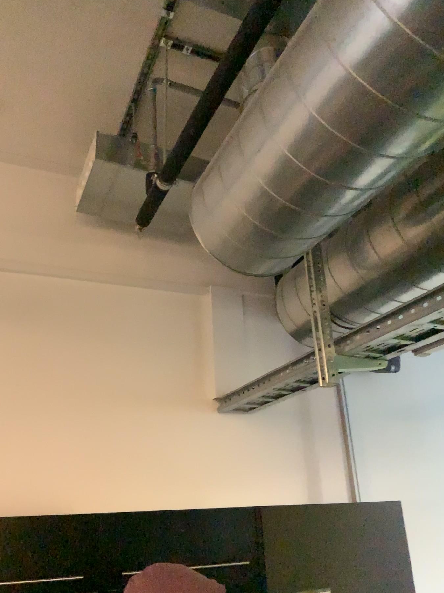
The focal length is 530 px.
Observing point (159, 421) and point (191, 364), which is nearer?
point (159, 421)

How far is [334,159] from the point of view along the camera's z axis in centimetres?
113

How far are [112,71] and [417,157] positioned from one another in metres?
1.48

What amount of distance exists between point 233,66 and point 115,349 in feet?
5.30

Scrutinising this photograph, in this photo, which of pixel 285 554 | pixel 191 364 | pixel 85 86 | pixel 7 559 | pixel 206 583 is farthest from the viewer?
pixel 191 364

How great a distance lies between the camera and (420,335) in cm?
166

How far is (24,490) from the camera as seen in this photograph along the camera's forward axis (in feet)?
7.12

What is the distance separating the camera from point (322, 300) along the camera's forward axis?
2055mm

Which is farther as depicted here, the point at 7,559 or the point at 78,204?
the point at 78,204

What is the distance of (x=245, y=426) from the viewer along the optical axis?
2.70 m

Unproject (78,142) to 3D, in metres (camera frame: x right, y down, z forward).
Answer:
(-0.70, -0.75, 2.55)

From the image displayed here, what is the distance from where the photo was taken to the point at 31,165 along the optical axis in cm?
269

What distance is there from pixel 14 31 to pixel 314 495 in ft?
8.13

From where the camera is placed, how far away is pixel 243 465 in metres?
2.62

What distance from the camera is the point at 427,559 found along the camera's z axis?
291 centimetres

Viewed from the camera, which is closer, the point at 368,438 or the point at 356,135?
the point at 356,135

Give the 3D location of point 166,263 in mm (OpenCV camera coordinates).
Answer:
(-302, -179, 2875)

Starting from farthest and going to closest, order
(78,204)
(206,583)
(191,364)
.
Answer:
(191,364) > (78,204) > (206,583)

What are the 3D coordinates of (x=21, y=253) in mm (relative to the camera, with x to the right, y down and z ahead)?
(-969, -206, 2540)

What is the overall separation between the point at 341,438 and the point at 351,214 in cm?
155

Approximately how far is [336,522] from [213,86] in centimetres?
164

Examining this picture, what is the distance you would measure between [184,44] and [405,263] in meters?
1.19

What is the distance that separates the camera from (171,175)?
1.75 m
